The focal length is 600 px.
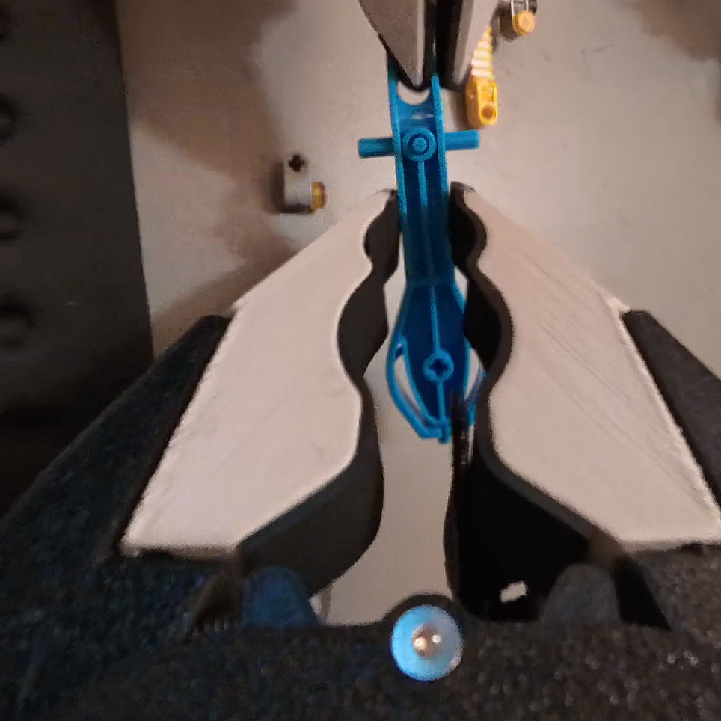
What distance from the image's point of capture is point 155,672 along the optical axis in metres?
0.058

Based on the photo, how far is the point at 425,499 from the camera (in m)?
0.184

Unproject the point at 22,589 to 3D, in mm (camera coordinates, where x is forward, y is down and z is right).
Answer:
(69, 21, -32)

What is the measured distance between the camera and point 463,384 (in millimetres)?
147

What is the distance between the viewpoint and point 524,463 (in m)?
0.072

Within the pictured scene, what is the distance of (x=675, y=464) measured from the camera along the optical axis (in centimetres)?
7.0

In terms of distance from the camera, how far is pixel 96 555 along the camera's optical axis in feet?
0.232

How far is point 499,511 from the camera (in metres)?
0.074

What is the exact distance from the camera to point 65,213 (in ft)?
0.443

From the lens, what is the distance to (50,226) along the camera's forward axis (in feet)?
0.439
